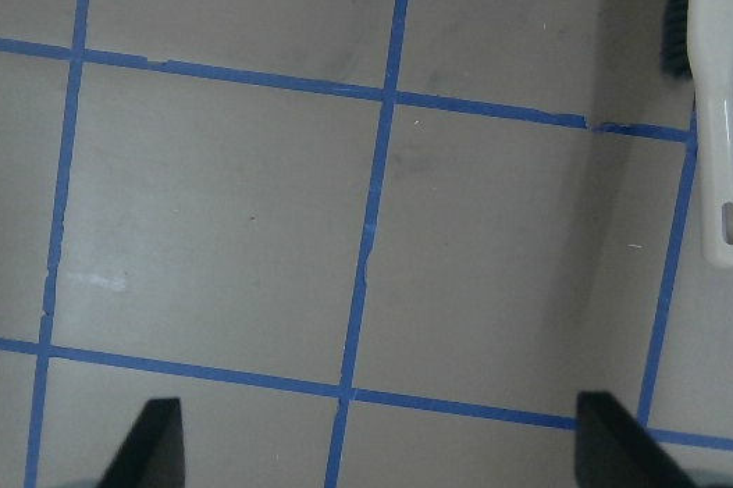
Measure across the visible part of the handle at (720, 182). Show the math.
Actual size ≈ 12.3 cm
Endpoints: (715, 88), (725, 267)
Size in the image = sqrt((725 - 715)^2 + (267 - 88)^2) = 179 px
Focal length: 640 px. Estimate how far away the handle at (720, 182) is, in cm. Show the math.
Distance from the camera = focal length * actual size / size in the image = 640 * 12.3 / 179 = 44.0 cm
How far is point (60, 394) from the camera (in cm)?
52.2
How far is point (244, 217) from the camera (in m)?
0.509
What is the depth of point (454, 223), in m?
0.506
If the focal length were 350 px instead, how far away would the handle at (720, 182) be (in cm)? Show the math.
Distance from the camera = focal length * actual size / size in the image = 350 * 12.3 / 179 = 24.1 cm
